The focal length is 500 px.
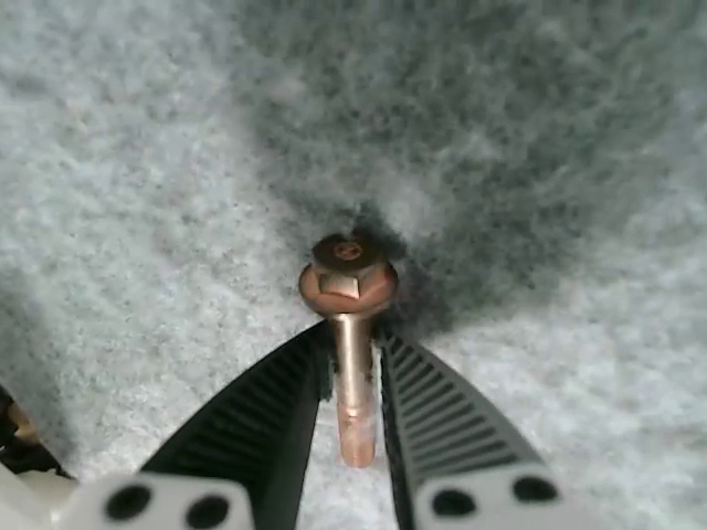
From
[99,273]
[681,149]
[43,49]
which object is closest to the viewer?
[681,149]

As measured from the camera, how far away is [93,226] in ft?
0.430

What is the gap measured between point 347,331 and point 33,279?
10.2 cm

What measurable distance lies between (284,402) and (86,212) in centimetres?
7.3

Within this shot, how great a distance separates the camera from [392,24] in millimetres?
86

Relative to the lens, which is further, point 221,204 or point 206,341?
point 206,341

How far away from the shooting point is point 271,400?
10.3 centimetres

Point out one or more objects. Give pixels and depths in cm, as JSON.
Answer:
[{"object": "copper bolt", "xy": [350, 353], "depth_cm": 11.4}]

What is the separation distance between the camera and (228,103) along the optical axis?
10.2cm

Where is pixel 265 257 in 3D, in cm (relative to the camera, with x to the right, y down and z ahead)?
(-2.1, -0.2, 12.1)

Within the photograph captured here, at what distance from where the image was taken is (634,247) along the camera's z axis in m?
0.095

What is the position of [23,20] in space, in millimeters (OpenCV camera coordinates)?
(-70, -52, 104)

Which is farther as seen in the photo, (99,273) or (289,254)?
(99,273)

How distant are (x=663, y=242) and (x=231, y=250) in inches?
3.65

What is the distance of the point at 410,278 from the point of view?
0.372 feet

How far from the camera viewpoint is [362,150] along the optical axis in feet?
0.327

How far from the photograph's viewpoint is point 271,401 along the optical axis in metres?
0.102

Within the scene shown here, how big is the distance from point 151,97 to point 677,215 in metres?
0.106
